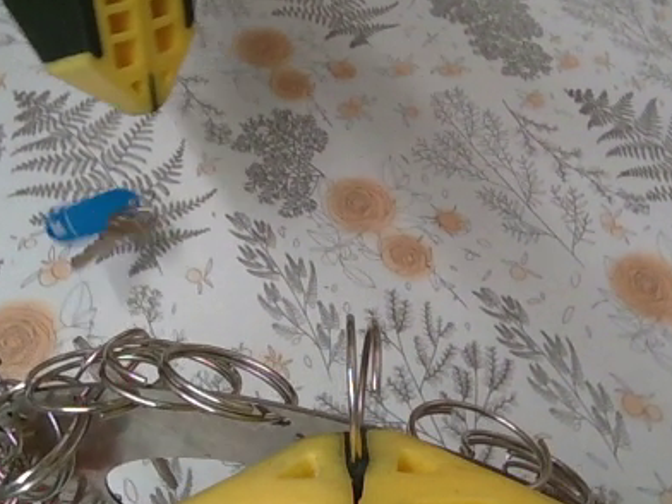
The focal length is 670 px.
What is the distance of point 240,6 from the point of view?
48.3 centimetres

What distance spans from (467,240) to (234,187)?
13.8 centimetres

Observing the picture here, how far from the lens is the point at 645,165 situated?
1.445 feet

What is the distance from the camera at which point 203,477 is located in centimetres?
29.8

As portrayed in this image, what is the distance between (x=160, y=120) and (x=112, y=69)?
17.1cm

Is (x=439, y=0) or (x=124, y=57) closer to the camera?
(x=124, y=57)

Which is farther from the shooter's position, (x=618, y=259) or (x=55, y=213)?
(x=618, y=259)

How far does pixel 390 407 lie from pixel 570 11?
376mm

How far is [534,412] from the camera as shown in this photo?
333 millimetres

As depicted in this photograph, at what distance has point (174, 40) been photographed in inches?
10.18

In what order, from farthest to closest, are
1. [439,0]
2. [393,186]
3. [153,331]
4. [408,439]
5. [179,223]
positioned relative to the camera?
[439,0]
[393,186]
[179,223]
[153,331]
[408,439]

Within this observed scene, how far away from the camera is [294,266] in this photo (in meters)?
0.363

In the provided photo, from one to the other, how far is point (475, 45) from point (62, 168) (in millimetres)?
302

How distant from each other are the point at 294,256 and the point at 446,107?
0.162 meters

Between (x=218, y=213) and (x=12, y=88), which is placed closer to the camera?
(x=218, y=213)

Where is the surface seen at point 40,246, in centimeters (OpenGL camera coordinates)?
(-15.4, 0.3, -35.1)

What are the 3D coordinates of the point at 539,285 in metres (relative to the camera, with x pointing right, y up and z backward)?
(0.114, -0.019, -0.376)

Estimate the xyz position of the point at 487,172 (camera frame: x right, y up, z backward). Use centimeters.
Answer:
(9.6, 5.0, -41.9)

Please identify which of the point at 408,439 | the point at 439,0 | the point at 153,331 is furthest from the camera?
the point at 439,0

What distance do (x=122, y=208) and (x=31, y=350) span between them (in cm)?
8.5

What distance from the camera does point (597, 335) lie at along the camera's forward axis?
14.28 inches

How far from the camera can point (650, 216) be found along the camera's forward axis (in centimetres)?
41.5

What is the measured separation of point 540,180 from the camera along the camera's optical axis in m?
0.421
